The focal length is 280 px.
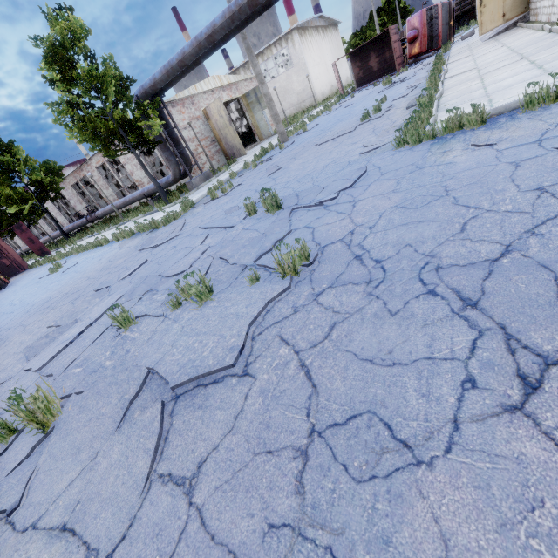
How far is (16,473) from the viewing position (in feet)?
8.36

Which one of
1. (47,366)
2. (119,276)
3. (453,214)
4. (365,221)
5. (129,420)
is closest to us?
(129,420)

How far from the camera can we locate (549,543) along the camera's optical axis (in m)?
1.03

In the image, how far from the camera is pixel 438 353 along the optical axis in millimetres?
1804

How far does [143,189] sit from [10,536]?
19.3 m

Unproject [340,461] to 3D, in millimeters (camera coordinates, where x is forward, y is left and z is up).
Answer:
(1537, -339, -1006)

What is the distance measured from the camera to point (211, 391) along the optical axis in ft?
7.89

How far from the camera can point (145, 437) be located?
7.26 feet

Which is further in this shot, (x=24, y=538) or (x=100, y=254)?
(x=100, y=254)

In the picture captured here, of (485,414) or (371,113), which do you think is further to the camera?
(371,113)

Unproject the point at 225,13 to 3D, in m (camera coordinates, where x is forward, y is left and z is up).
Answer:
(10.14, 1.95, 9.65)

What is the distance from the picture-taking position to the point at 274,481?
160cm

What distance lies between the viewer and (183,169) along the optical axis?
16969mm

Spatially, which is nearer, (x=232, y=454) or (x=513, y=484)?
(x=513, y=484)

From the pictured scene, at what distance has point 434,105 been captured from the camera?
7062mm

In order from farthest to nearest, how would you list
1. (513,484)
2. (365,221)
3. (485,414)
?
(365,221), (485,414), (513,484)

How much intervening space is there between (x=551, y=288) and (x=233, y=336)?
2.49m

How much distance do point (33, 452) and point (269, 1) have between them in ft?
46.6

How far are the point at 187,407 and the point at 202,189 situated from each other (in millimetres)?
14344

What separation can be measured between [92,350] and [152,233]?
23.8 feet

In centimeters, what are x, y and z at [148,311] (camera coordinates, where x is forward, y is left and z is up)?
(435, 203, -51)

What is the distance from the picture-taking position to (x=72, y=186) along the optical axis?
90.7 ft

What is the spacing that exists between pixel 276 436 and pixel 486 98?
794 centimetres
